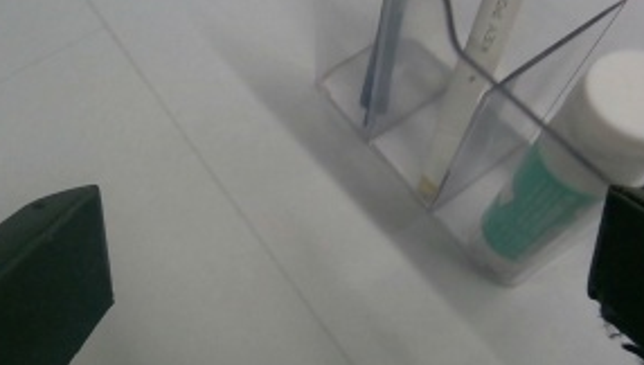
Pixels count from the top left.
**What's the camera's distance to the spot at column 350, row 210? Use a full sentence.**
The estimated depth of the spot at column 350, row 210 from the camera is 205mm.

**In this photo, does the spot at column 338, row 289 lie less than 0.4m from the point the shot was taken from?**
yes

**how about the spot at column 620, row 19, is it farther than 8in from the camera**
no

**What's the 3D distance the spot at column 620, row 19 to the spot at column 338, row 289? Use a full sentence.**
The spot at column 620, row 19 and the spot at column 338, row 289 are 131mm apart.

